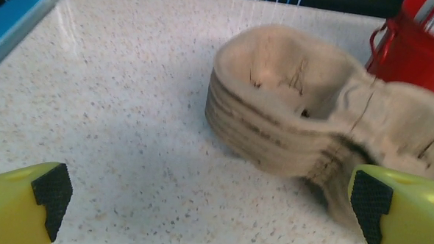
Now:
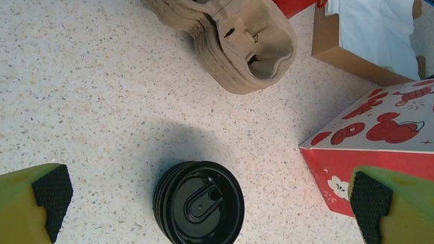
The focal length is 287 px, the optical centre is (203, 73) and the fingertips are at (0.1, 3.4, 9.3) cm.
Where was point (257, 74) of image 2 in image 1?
out of view
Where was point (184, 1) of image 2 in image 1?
[295, 121]
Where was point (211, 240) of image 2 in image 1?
out of view
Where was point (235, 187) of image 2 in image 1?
out of view
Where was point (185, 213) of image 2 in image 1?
out of view
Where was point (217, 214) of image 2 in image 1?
out of view
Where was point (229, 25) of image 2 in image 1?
[378, 146]
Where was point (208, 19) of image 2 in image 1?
[343, 144]
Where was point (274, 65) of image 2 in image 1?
out of view
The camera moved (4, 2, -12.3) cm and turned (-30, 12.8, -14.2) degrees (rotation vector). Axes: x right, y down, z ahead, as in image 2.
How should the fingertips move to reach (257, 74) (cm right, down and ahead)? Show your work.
Same point in image 1: out of view, so can't triangulate
Depth by eye ≈ 34.8 cm
Right of the camera = (x − centre x) × depth ÷ focal length = (257 − 203) × 34.8 ÷ 287 = 6.5 cm
Down from the camera = (y − centre y) × depth ÷ focal length = (74 − 73) × 34.8 ÷ 287 = 0.1 cm
From the fingertips = (right, down, depth) − fingertips = (6.5, 0.1, 34.8) − (0.1, 3.4, 9.3) = (6.4, -3.3, 25.5) cm
Would the fingertips close on that exact spot? no
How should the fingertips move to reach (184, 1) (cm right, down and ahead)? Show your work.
Same point in image 1: (295, 121)
Lens distortion: small
With the camera's turn undone = (295, 121) rotated by (30, -12.8, 14.2) degrees = (234, -18)
Parallax in x = 234 − 184 = 50 px
Pixels from centre = 234 − 203 = 31 px
Depth = (focal length × move right − pixels from centre × move ahead) ÷ parallax = (287 × 4 − 31 × (-12.3)) ÷ 50 = (1148 − (-381.3)) ÷ 50 = 1529.3 ÷ 50 = 30.6 cm
Right of the camera = (x − centre x) × depth ÷ focal length = (184 − 203) × 30.6 ÷ 287 = -2.0 cm
Down from the camera = (y − centre y) × depth ÷ focal length = (1 − 73) × 30.6 ÷ 287 = -7.7 cm
From the fingertips = (right, down, depth) − fingertips = (-2.0, -7.7, 30.6) − (0.1, 3.4, 9.3) = (-2.1, -11.1, 21.3) cm
Would the fingertips close on that exact spot? no
